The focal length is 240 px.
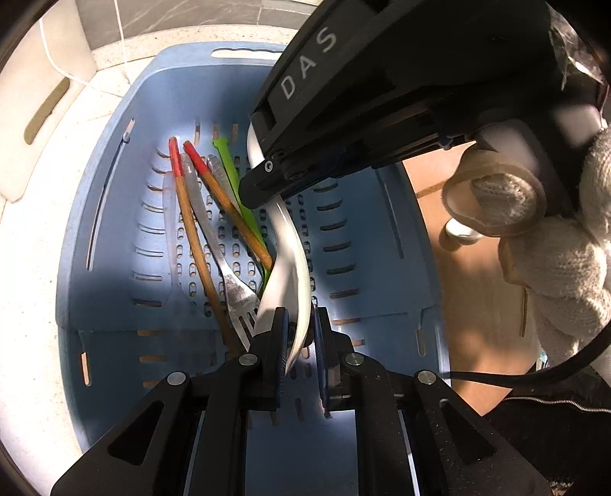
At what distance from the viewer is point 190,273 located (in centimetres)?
14.9

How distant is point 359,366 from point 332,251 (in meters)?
0.112

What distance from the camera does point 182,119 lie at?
166 millimetres

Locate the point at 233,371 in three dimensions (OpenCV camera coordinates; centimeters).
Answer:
(-2.3, 4.0, 6.9)

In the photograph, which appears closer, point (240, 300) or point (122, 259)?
point (122, 259)

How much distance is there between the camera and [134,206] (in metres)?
0.128

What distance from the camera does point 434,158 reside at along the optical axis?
0.763 feet

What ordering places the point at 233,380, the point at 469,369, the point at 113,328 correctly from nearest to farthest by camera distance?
the point at 233,380, the point at 113,328, the point at 469,369

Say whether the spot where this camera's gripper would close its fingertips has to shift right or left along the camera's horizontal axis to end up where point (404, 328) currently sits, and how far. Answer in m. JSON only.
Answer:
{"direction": "right", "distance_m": 0.058}

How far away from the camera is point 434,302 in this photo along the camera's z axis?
101mm

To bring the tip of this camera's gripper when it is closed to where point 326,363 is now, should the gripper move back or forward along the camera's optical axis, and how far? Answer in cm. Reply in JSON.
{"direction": "back", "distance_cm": 5.4}

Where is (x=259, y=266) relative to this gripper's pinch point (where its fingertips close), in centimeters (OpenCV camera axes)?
(-2.9, -2.5, 3.2)

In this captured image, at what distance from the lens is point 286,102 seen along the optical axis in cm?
4.8

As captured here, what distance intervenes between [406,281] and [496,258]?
0.199 meters

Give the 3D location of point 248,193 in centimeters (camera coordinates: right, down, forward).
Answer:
(-3.0, -3.3, 12.5)

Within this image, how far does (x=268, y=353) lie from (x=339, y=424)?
0.337 ft

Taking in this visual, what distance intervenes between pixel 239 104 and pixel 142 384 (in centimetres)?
22.7

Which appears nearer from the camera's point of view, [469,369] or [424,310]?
[424,310]

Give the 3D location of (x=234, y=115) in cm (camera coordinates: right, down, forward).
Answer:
(-6.1, -12.4, 18.0)

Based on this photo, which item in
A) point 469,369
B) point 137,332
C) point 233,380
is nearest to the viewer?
point 233,380

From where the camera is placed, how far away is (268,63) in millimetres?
140

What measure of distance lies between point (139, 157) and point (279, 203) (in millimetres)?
113

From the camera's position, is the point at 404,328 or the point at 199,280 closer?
the point at 404,328

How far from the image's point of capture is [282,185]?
0.107m

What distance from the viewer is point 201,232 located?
0.159 meters

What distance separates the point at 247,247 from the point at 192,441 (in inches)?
5.13

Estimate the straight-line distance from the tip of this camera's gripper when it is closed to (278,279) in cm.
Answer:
2.5
